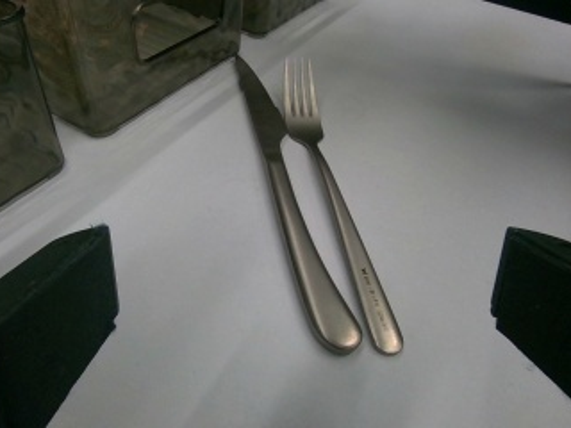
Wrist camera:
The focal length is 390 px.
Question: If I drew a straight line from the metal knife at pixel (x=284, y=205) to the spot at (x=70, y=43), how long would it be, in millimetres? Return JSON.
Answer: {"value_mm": 127}

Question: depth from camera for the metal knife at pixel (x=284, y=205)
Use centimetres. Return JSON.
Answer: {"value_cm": 19.6}

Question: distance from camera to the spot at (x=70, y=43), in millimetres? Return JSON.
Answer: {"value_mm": 175}

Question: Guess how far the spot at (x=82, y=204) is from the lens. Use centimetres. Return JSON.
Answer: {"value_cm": 18.4}

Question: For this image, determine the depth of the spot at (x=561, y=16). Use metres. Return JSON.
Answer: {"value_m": 0.493}

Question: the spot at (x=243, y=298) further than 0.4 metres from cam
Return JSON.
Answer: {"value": false}

